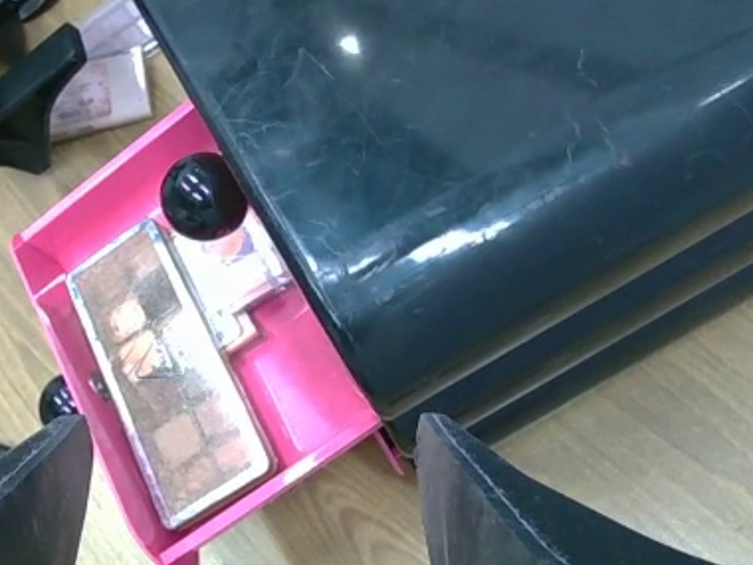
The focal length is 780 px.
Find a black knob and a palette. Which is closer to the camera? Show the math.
Black knob: at (205, 203), depth: about 25.9 cm
Palette: at (201, 451), depth: about 30.6 cm
Depths: 25.9 < 30.6
Closer to the camera: black knob
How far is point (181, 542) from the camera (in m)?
0.291
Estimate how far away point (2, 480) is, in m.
0.110
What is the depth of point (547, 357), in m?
0.252
